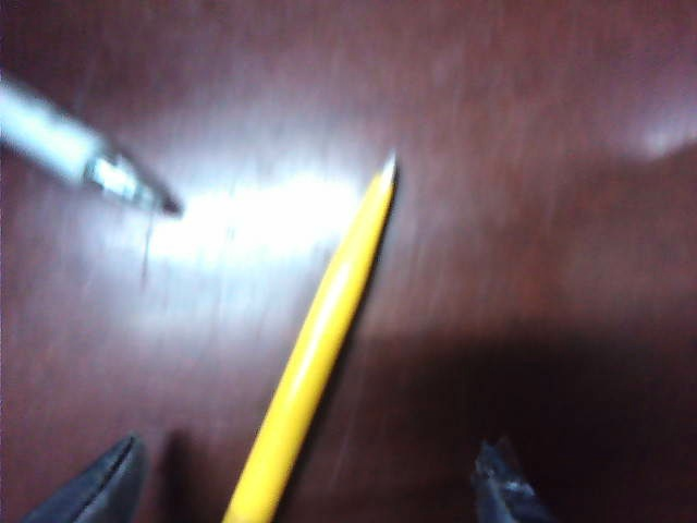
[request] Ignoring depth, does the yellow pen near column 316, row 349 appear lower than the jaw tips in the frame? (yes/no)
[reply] No.
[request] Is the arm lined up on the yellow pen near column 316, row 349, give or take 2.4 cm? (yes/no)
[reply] Yes.
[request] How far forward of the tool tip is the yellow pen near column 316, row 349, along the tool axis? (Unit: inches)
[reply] About 0.6 in.
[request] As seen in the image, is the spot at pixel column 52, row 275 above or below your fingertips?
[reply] Above.
